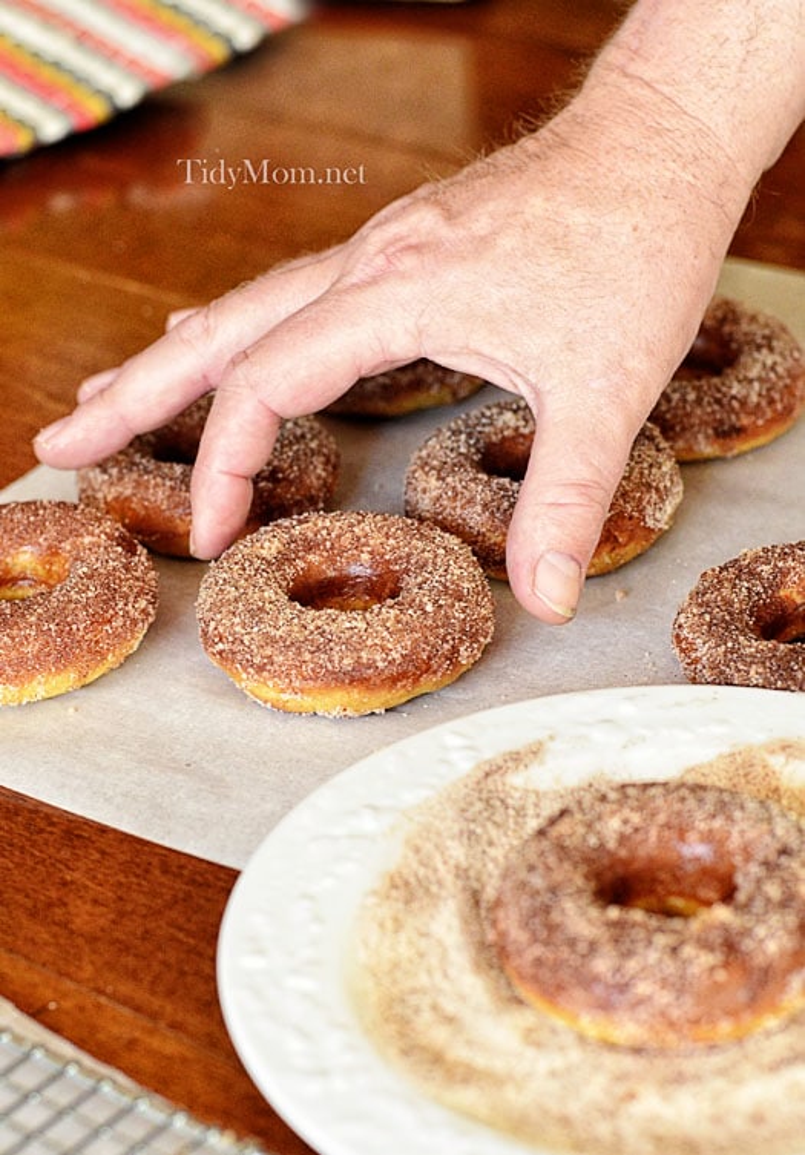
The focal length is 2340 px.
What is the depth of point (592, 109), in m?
0.681
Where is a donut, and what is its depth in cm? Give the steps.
Location: (344, 612)
Edges: (200, 618), (491, 606)
Size in pixels = sqrt((491 - 200)^2 + (618 - 606)^2) = 291 px
Actual size: about 8.0 cm
Distance from the camera = focal length * actual size / size in pixels = 2340 * 8.0 / 291 = 64.3 cm
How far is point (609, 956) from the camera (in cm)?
49.4
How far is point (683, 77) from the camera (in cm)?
68.1
